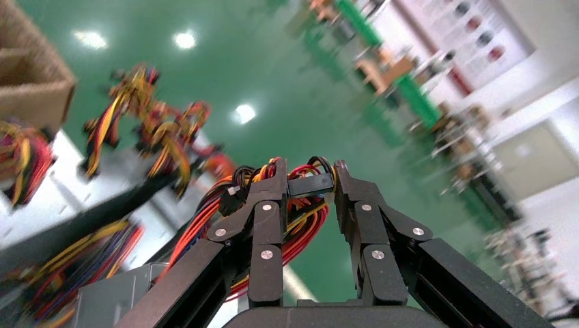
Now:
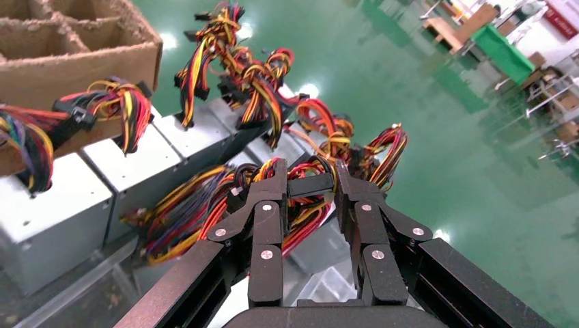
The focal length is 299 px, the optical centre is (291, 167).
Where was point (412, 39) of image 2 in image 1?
[345, 76]
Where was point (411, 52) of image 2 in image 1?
[343, 88]
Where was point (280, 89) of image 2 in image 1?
[192, 143]
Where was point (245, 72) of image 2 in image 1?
[158, 127]
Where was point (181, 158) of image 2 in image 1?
[81, 209]
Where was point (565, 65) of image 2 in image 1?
[463, 116]
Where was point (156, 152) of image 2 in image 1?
[51, 205]
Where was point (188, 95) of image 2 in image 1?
[95, 148]
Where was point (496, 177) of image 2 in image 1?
[407, 208]
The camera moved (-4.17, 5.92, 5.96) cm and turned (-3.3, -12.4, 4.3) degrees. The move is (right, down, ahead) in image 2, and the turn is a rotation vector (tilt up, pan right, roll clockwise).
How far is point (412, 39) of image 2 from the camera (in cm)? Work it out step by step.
In image 1: (345, 76)
Lens distortion: small
Without the rotation = (345, 76) rotated by (3.3, 12.4, -4.3) degrees = (409, 43)
Disparity in y = 43 - 39 = 4 px, too small to triangulate
Depth by eye: about 474.7 cm
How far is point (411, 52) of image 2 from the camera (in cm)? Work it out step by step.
In image 1: (343, 88)
Lens distortion: small
Without the rotation = (343, 88) rotated by (3.3, 12.4, -4.3) degrees = (408, 57)
Disparity in y = 57 - 52 = 5 px, too small to triangulate
Depth by eye: about 439.2 cm
